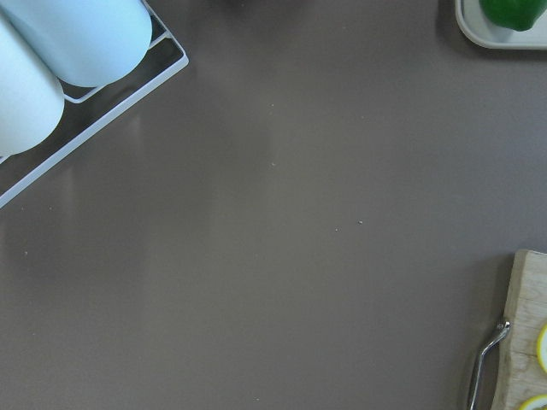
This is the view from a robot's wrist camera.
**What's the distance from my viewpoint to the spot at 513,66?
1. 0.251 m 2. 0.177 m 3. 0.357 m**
3

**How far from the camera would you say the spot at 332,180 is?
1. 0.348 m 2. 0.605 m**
1

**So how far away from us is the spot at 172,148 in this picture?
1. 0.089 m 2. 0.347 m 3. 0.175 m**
2

